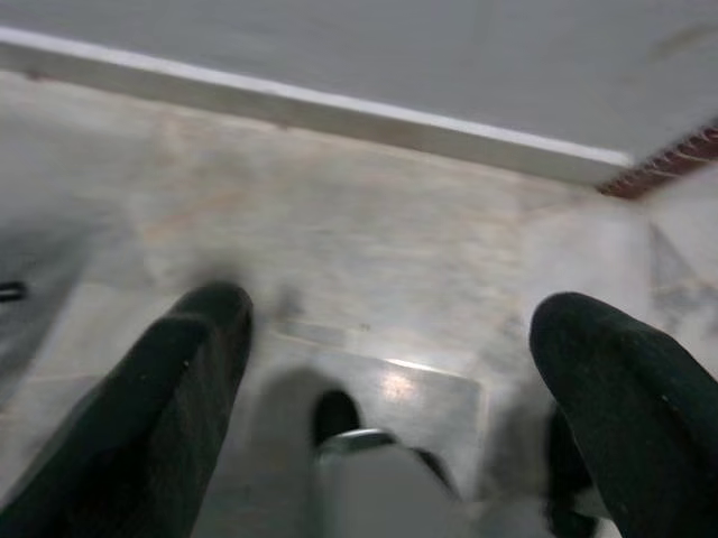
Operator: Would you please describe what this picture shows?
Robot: A slightly blurry downward view shows two dark gripper fingers spread apart over a pale, mottled tiled floor, with a flat grey surface with a light edge along the top.
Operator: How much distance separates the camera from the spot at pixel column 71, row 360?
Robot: 636 mm
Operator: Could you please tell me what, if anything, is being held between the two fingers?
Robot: Nothing appears to be held; the two fingers are apart with an empty gap between them.
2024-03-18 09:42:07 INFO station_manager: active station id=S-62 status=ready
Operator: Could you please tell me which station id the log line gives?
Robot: The station id given is S-62.
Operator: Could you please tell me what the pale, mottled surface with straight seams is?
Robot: It is a tiled floor that looks like marble.
